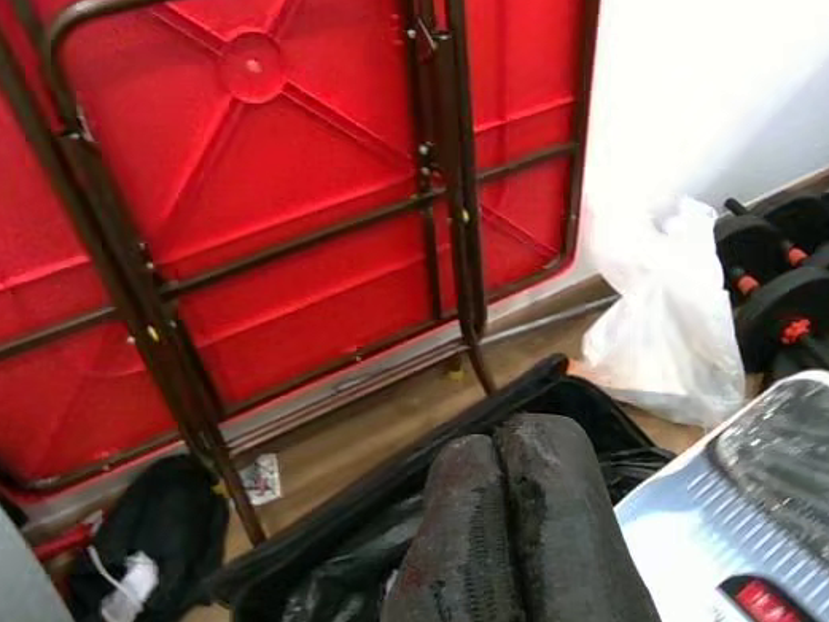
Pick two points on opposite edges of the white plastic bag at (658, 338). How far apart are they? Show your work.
Actual size ≈ 32.6 cm
Edge pixels: (639, 221), (673, 420)
Apparent size = √((673 − 639)² + (420 − 221)²) = 202 px
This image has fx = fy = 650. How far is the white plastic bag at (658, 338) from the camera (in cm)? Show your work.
Depth = focal length × actual size / apparent size = 650 × 32.6 / 202 = 104.9 cm
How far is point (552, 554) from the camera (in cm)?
6.8
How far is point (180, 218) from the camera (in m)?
0.67
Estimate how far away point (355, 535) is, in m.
0.64
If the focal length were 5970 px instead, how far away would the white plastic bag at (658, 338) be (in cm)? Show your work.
Depth = focal length × actual size / apparent size = 5970 × 32.6 / 202 = 963.5 cm
